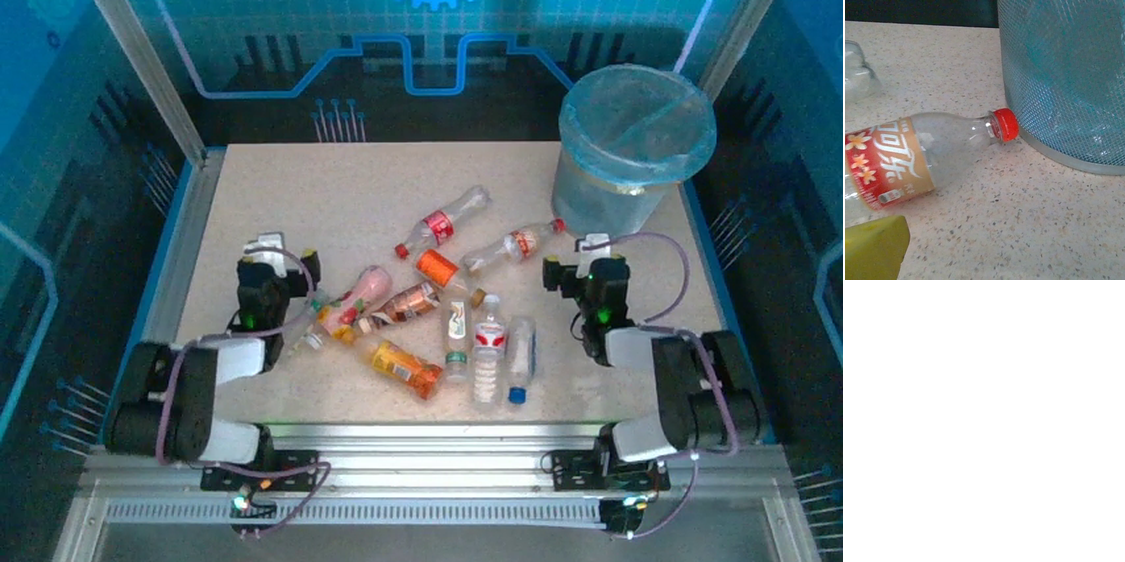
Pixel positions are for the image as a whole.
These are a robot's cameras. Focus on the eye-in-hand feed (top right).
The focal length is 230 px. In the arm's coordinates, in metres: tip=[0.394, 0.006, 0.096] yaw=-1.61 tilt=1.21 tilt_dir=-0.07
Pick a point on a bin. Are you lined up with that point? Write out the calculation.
Bin: pixel (1104, 76)
Where the gripper would land if it went straight down: (1012, 278)
Error right in the image ≈ 0.057 m
Error up in the image ≈ 0.099 m
Image right, in the arm's axes = (cos(yaw), sin(yaw)) = (cos(-1.61), sin(-1.61)) = (-0.039, -0.999)
Image up, in the arm's axes = (-sin(yaw), cos(yaw)) = (0.999, -0.039)
Move = error right × image right + error up × image up = 0.057 × (-0.039, -0.999) + 0.099 × (0.999, -0.039) = (0.097, -0.061) m
Goal = tip + move = (0.394, 0.006) + (0.097, -0.061) = (0.491, -0.055) m
Length of the move = √(0.097² + (-0.061)²) = 0.115 m
Lined up (within 0.02 m)? 0.115 ≥ 0.02, so no
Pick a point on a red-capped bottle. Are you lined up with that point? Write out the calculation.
Red-capped bottle: pixel (918, 160)
Where the gripper would land if it went straight down: (1012, 278)
Error right in the image ≈ -0.067 m
Error up in the image ≈ 0.060 m
Image right, in the arm's axes = (cos(yaw), sin(yaw)) = (cos(-1.61), sin(-1.61)) = (-0.039, -0.999)
Image up, in the arm's axes = (-sin(yaw), cos(yaw)) = (0.999, -0.039)
Move = error right × image right + error up × image up = -0.067 × (-0.039, -0.999) + 0.060 × (0.999, -0.039) = (0.063, 0.065) m
Goal = tip + move = (0.394, 0.006) + (0.063, 0.065) = (0.457, 0.071) m
Length of the move = √(0.063² + 0.065²) = 0.091 m
Lined up (within 0.02 m)? 0.091 ≥ 0.02, so no
